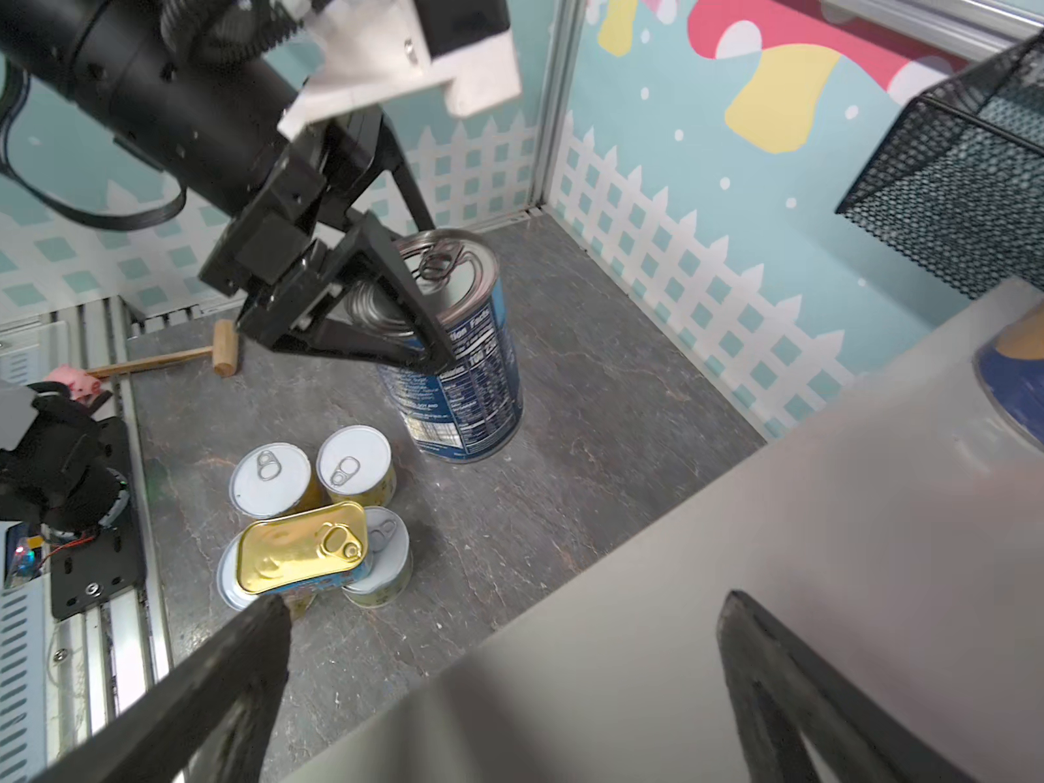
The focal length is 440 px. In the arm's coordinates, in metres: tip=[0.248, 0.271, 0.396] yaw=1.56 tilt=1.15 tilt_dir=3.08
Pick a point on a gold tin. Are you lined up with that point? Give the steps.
Gold tin: at (311, 545)
Where the gripper would land if it went straight down: (481, 655)
Gap right in the picture: about -0.120 m
Gap up in the picture: about 0.107 m
Picture right, in the arm's axes = (cos(yaw), sin(yaw)) = (cos(1.56), sin(1.56)) = (0.011, 1.000)
Picture up, in the arm's axes = (-sin(yaw), cos(yaw)) = (-1.000, 0.011)
Move = gap right * picture right + gap up * picture up = -0.120 * (0.011, 1.000) + 0.107 * (-1.000, 0.011) = (-0.108, -0.119) m
Goal = tip + move = (0.248, 0.271) + (-0.108, -0.119) = (0.140, 0.152) m
Length of the move = sqrt((-0.108)^2 + (-0.119)^2) = 0.161 m
Lined up (within 0.02 m)? 0.161 >= 0.02, so no
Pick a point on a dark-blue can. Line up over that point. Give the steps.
Dark-blue can: at (459, 409)
Where the gripper would land if it went straight down: (481, 655)
Gap right in the picture: about -0.009 m
Gap up in the picture: about 0.121 m
Picture right, in the arm's axes = (cos(yaw), sin(yaw)) = (cos(1.56), sin(1.56)) = (0.011, 1.000)
Picture up, in the arm's axes = (-sin(yaw), cos(yaw)) = (-1.000, 0.011)
Move = gap right * picture right + gap up * picture up = -0.009 * (0.011, 1.000) + 0.121 * (-1.000, 0.011) = (-0.121, -0.008) m
Goal = tip + move = (0.248, 0.271) + (-0.121, -0.008) = (0.127, 0.263) m
Length of the move = sqrt((-0.121)^2 + (-0.008)^2) = 0.121 m
Already lined up (within 0.02 m)? 0.121 >= 0.02, so no
